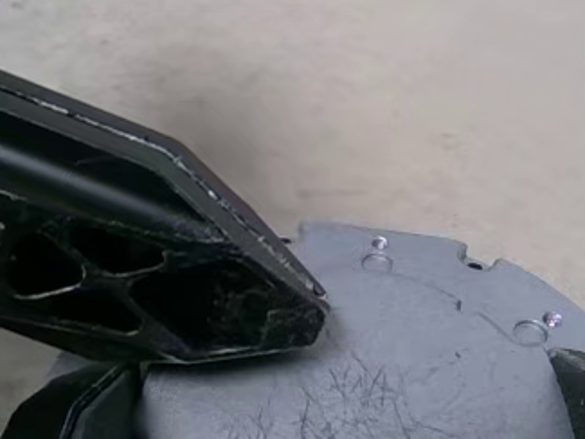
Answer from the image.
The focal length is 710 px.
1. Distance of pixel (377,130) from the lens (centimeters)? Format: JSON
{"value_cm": 20.8}
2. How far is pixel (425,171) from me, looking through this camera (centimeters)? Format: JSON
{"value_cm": 19.7}
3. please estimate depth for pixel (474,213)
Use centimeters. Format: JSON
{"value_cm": 18.6}
